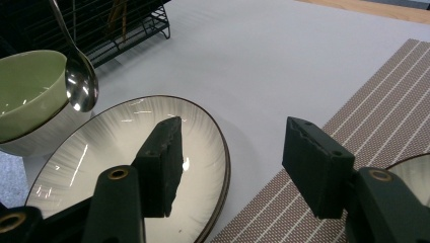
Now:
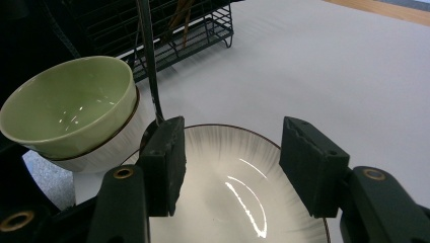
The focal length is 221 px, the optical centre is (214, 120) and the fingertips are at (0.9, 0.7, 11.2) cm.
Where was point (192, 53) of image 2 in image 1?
[132, 45]
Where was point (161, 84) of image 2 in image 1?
[107, 76]
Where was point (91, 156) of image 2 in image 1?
[36, 136]
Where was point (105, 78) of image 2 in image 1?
[45, 70]
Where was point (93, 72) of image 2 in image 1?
[31, 65]
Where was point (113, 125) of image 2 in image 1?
[51, 106]
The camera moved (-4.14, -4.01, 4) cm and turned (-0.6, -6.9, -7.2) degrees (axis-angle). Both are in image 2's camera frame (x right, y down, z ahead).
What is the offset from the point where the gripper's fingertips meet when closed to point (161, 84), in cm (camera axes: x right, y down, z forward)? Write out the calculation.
In image 1: (107, 76)
Lens distortion: small
With the camera's turn undone = (107, 76) rotated by (0.6, 6.9, 7.2) degrees = (144, 65)
Shift in y = 65 − 84 = -19 px
Pixels from centre = 65 − 120 = -55 px
Depth = (focal length × move down − pixels from centre × move ahead) / shift = (221 × (-4.01) − (-55) × 4) / (-19) = (-886.21 − (-220)) / (-19) = -666.21 / (-19) = 35.1 cm
Right of the camera = (x − centre x) × depth / focal length = (161 − 214) × 35.1 / 221 = -8.4 cm
Down from the camera = (y − centre y) × depth / focal length = (84 − 120) × 35.1 / 221 = -5.7 cm
From the fingertips = (right, down, depth) − fingertips = (-8.4, -5.7, 35.1) − (0.9, 0.7, 11.2) = (-9.3, -6.4, 23.9) cm
Is that point where the fingertips would close? no
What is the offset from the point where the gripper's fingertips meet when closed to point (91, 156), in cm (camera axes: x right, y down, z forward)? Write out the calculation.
In image 1: (36, 136)
Lens distortion: small
With the camera's turn undone = (36, 136) rotated by (0.6, 6.9, 7.2) degrees = (76, 113)
Shift in y = 113 − 156 = -43 px
Pixels from centre = 113 − 120 = -7 px
Depth = (focal length × move down − pixels from centre × move ahead) / shift = (221 × (-4.01) − (-7) × 4) / (-43) = (-886.21 − (-28)) / (-43) = -858.21 / (-43) = 20.0 cm
Right of the camera = (x − centre x) × depth / focal length = (91 − 214) × 20.0 / 221 = -11.1 cm
Down from the camera = (y − centre y) × depth / focal length = (156 − 120) × 20.0 / 221 = 3.3 cm
From the fingertips = (right, down, depth) − fingertips = (-11.1, 3.3, 20.0) − (0.9, 0.7, 11.2) = (-12.0, 2.6, 8.8) cm
Is that point where the fingertips would close? no
